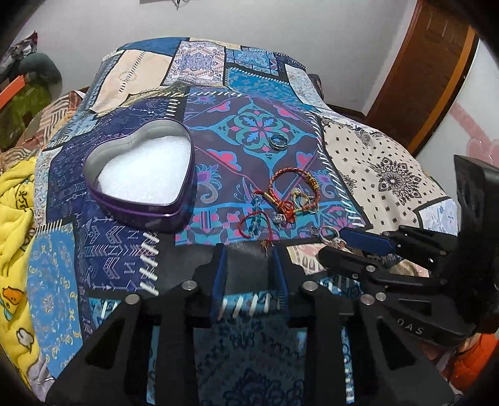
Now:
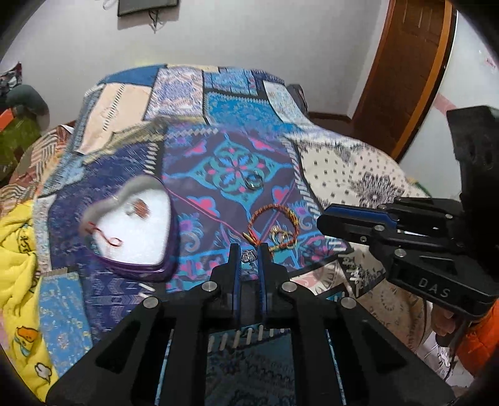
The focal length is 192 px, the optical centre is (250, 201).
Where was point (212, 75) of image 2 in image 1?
[234, 52]
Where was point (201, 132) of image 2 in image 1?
[224, 94]
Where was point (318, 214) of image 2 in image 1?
[340, 186]
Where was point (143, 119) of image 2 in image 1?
[162, 85]
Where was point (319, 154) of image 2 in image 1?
[341, 131]
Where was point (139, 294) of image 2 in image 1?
[142, 244]
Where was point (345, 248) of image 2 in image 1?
[363, 225]
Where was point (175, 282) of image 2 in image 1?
[186, 234]
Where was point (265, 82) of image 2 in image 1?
[287, 65]
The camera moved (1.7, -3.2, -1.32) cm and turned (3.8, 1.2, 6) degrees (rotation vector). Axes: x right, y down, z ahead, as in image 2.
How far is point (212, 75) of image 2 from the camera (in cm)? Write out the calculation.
In image 1: (234, 52)
Lens distortion: too large to triangulate
Estimated depth: about 57.2 cm
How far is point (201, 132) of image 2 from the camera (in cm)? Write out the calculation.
In image 1: (224, 94)
Lens distortion: too large to triangulate
Estimated depth: about 27.7 cm
